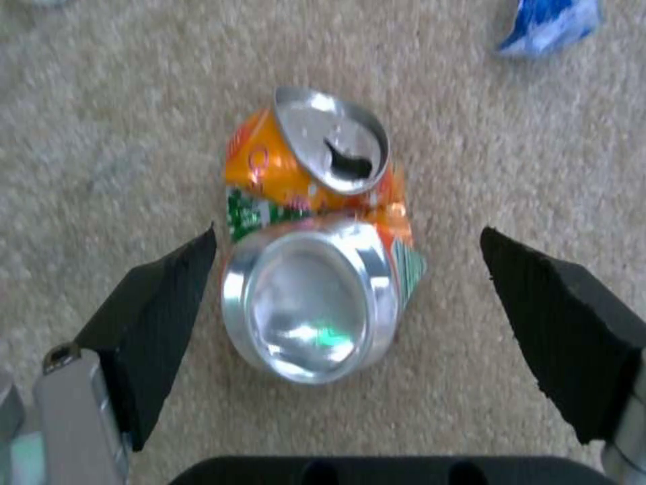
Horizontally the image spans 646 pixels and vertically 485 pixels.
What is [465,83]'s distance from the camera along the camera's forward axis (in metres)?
0.17

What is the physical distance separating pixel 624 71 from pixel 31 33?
0.983 feet

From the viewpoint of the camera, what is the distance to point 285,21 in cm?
16.0

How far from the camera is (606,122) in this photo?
0.17m

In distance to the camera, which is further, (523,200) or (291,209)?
(523,200)

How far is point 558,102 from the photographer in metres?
0.17

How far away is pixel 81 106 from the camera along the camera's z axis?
0.15 m

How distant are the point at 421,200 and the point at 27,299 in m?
0.18

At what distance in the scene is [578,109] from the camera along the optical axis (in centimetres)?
17.2

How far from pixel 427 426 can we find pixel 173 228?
13.2cm

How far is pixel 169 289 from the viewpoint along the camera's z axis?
0.09 metres

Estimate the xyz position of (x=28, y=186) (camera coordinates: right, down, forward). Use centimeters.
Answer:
(-12.8, -1.7, 14.0)

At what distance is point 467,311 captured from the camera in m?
0.15

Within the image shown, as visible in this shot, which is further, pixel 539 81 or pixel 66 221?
pixel 539 81

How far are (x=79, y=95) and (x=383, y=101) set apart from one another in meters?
0.14

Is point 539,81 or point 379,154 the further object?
point 539,81

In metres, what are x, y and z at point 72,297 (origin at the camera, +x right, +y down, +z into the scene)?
(-0.107, 0.018, 0.137)

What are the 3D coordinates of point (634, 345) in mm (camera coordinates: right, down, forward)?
(66, 17, 68)

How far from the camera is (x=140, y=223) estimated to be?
14.2 cm

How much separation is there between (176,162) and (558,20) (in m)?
0.18

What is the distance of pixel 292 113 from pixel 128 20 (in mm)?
93
